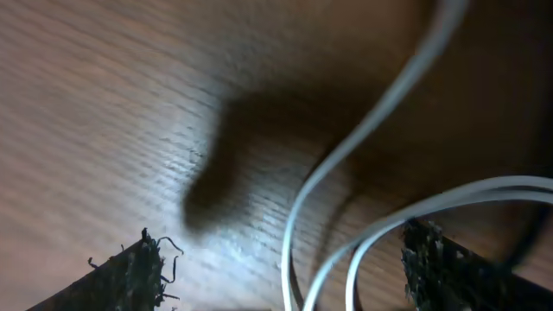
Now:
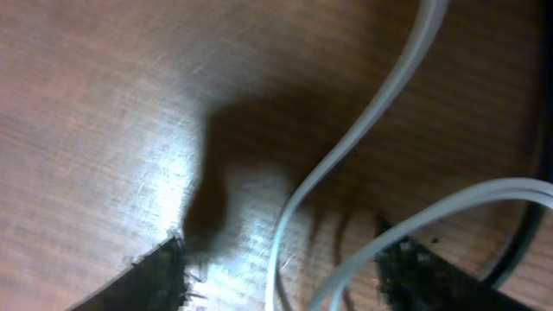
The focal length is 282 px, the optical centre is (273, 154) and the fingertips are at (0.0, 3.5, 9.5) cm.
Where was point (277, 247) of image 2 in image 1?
[289, 230]
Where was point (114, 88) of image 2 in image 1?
[150, 72]
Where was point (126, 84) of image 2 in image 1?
[160, 68]
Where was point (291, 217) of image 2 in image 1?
[304, 202]
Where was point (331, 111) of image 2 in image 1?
[347, 103]
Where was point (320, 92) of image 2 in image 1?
[339, 84]
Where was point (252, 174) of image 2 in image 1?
[270, 157]
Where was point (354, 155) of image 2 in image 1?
[367, 146]
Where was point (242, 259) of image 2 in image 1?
[254, 238]
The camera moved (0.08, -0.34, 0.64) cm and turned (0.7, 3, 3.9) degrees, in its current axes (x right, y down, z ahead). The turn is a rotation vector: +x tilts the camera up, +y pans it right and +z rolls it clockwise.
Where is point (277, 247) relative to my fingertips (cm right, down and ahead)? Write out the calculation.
Match in image 1: (289, 230)
Lens distortion: small
Without the rotation = (289, 230) rotated by (-0.7, -3, -3.9) degrees = (280, 233)
Shift in y = 233 - 247 = -14 px
Pixels from centre = 233 - 154 = 79 px
Depth = (focal length × move down - pixels from centre × move ahead) / shift = (282 × (-0.34) - 79 × 0.64) / (-14) = (-95.88 - 50.56) / (-14) = -146.44 / (-14) = 10.5 cm
Right of the camera = (x - centre x) × depth / focal length = (277 - 273) × 10.5 / 282 = 0.1 cm
Down from the camera = (y - centre y) × depth / focal length = (247 - 154) × 10.5 / 282 = 3.5 cm
Offset = (right, down, depth) - fingertips = (0.1, 3.5, 10.5) - (0.0, 3.5, 9.5) = (0.1, 0.0, 1.0) cm
Between the fingers? maybe
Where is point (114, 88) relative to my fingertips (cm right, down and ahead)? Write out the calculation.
Match in image 1: (150, 72)
Lens distortion: small
Without the rotation = (150, 72) rotated by (-0.7, -3, -3.9) degrees = (127, 83)
Shift in x = 127 - 114 = 13 px
Pixels from centre = 127 - 273 = -146 px
Depth = (focal length × move right - pixels from centre × move ahead) / shift = (282 × 0.08 - (-146) × 0.64) / 13 = (22.56 - (-93.44)) / 13 = 116 / 13 = 8.9 cm
Right of the camera = (x - centre x) × depth / focal length = (114 - 273) × 8.9 / 282 = -5.0 cm
Down from the camera = (y - centre y) × depth / focal length = (88 - 154) × 8.9 / 282 = -2.1 cm
Offset = (right, down, depth) - fingertips = (-5.0, -2.1, 8.9) - (0.0, 3.5, 9.5) = (-5.0, -5.6, -0.6) cm
Between the fingers? no
